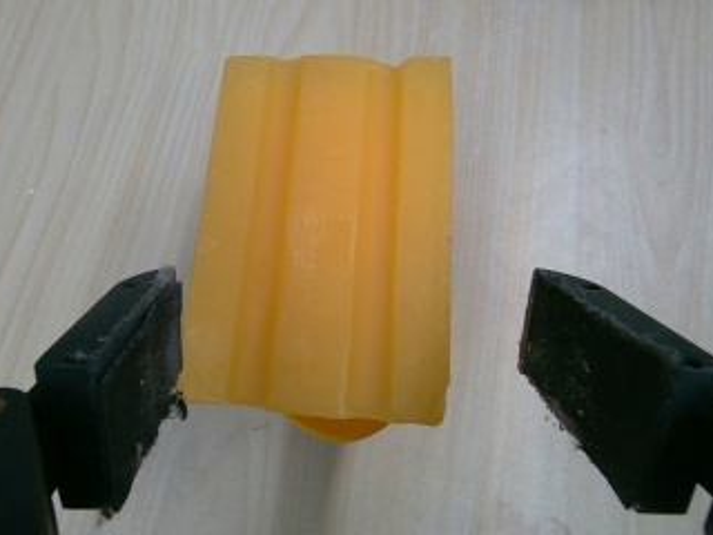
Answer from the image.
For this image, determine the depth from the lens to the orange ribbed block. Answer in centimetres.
12.5 centimetres.
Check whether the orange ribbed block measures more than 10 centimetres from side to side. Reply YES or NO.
NO.
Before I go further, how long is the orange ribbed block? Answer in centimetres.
11.4 centimetres.
